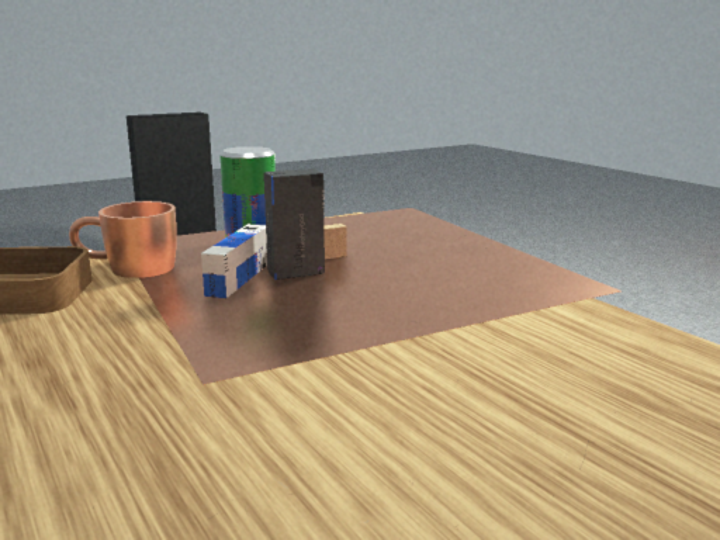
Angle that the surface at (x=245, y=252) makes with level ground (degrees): 89
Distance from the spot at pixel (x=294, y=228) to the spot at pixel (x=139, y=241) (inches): 7
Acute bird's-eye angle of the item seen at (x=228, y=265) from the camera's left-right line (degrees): 76
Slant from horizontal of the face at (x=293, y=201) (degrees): 90
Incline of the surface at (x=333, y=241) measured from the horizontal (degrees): 90
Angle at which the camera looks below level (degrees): 19
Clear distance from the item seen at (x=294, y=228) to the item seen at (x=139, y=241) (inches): 4
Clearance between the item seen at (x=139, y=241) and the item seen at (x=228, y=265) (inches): 3
